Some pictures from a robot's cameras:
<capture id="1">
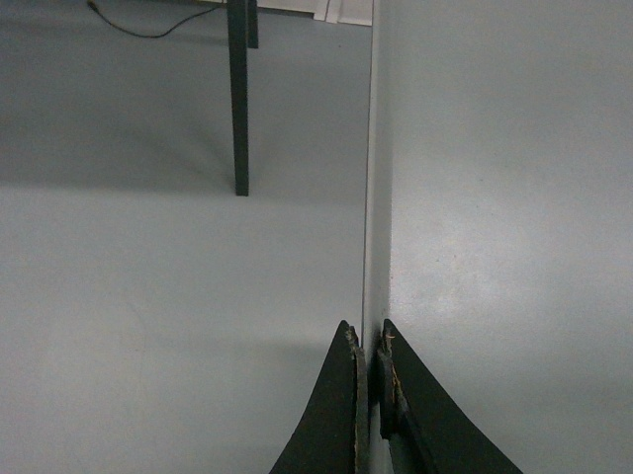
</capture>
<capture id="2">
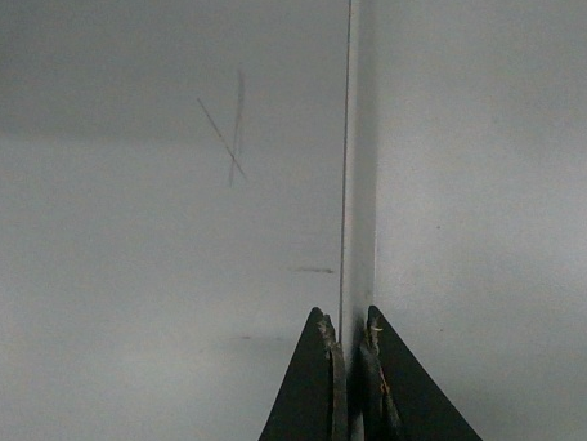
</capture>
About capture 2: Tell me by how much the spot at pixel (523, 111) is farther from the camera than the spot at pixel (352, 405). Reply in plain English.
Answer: Behind the spot at pixel (352, 405), at a greater camera distance, sits the spot at pixel (523, 111), by 24 millimeters.
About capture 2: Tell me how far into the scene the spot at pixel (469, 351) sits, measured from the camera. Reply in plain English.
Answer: The distance from the camera to the spot at pixel (469, 351) comes out to 108 millimeters.
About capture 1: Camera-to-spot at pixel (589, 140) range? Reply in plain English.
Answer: The spot at pixel (589, 140) appears at a camera distance of 131 millimeters.
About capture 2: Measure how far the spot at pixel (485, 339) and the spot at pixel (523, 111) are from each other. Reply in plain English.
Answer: From the spot at pixel (485, 339) to the spot at pixel (523, 111) it is 54 millimeters.
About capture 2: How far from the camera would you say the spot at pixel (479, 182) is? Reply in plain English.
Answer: The spot at pixel (479, 182) sits 115 millimeters from the camera.
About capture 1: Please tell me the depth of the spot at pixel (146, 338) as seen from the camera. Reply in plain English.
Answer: The camera is separated from the spot at pixel (146, 338) by 909 millimeters.
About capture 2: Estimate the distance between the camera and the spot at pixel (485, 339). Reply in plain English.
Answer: Measured from the camera, the spot at pixel (485, 339) is 108 millimeters away.
